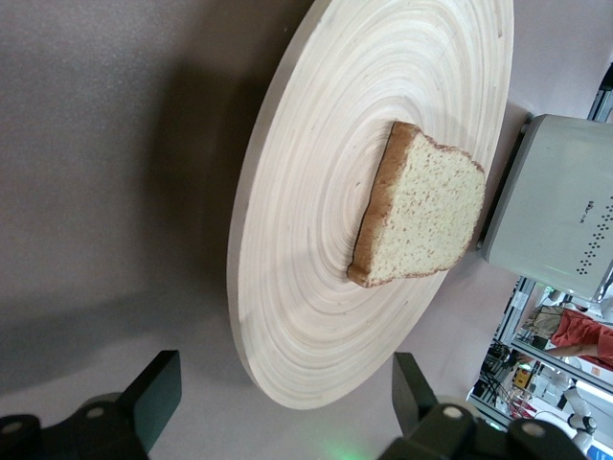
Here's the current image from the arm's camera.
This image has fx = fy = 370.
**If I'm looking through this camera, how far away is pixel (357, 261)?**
It's roughly 26.6 centimetres from the lens.

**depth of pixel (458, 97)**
28.4 centimetres.

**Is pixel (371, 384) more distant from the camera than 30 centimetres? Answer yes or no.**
Yes

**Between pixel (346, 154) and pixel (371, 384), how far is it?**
~34.2 centimetres

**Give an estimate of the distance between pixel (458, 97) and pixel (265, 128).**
Looks like 21.4 centimetres.

